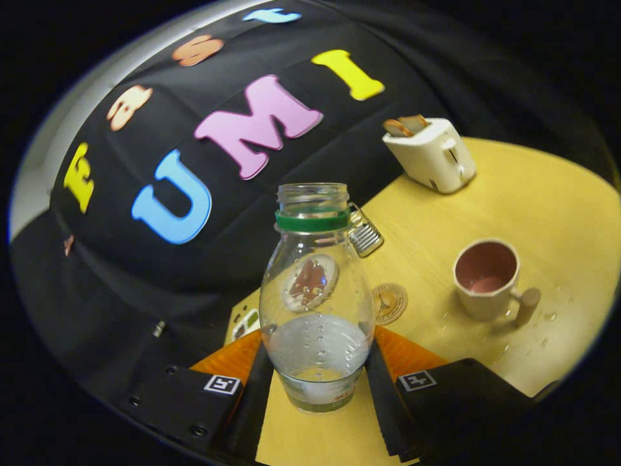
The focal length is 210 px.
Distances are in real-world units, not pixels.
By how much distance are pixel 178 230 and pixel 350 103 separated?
0.81 m

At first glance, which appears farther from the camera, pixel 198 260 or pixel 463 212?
pixel 198 260

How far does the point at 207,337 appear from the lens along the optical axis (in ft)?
2.82

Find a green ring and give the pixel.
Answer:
[313,221]

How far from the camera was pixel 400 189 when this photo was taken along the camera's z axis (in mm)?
608

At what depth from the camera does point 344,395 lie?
0.10 metres

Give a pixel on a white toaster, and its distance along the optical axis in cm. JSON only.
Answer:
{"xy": [431, 155], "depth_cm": 34.8}

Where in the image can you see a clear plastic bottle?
(316,304)

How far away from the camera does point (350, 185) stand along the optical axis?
704mm

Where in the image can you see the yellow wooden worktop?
[548, 206]

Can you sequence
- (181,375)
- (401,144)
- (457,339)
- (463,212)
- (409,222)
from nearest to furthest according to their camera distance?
(181,375), (457,339), (463,212), (401,144), (409,222)

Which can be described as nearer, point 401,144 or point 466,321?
point 466,321

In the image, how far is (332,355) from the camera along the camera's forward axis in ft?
0.29

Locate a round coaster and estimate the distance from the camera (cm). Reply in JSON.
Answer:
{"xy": [389, 302], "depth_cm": 33.4}

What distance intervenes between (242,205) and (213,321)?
0.63m

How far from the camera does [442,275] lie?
29.7cm

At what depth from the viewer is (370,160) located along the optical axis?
2.234 ft

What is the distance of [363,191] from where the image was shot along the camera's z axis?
0.72m

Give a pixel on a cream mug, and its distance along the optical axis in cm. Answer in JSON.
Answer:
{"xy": [486, 277], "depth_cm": 20.5}

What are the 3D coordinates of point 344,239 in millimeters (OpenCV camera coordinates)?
(15, 3, 94)

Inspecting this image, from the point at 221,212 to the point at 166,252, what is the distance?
0.32m

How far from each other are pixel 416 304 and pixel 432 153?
1.078ft

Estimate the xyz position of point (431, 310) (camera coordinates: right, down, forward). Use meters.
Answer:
(0.182, 0.135, 0.264)
